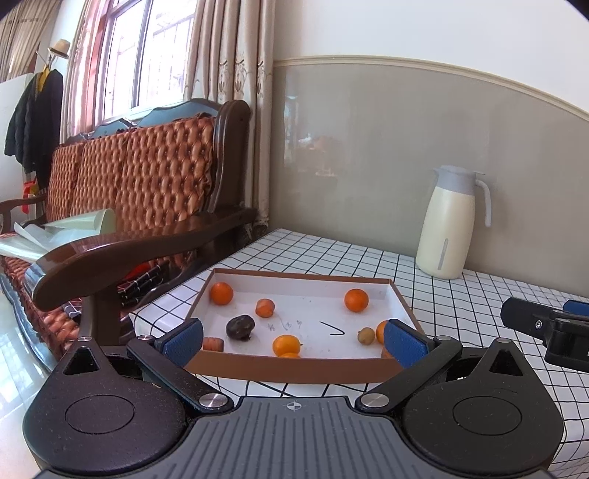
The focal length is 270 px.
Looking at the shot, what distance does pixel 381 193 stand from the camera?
740mm

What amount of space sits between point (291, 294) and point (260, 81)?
646 millimetres

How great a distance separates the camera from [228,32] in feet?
2.163

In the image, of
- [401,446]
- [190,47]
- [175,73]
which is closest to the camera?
[401,446]

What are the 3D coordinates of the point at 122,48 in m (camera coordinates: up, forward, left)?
(1.449, 1.230, 1.211)

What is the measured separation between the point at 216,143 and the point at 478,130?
28.57 inches

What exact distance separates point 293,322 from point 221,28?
3.048 ft

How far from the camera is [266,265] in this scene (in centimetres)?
62.3

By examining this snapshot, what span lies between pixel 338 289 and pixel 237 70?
73.2cm

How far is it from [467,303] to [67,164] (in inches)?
74.07

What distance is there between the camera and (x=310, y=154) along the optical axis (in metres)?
0.791

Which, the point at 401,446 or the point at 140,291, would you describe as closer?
the point at 401,446

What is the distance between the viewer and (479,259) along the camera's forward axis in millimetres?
664

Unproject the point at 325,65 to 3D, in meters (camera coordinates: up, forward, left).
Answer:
(0.563, 0.675, -0.091)

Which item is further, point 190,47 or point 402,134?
point 190,47

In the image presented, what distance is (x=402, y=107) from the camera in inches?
25.02

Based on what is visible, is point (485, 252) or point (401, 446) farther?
point (485, 252)

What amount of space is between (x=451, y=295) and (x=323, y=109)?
0.611m

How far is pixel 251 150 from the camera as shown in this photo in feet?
2.636

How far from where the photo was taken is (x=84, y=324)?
41.5 centimetres

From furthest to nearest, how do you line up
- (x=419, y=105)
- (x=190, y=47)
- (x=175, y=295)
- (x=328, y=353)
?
(x=190, y=47), (x=419, y=105), (x=175, y=295), (x=328, y=353)

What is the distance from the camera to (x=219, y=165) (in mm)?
724

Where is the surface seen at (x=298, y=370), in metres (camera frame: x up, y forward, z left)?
(-0.135, 0.304, -0.005)
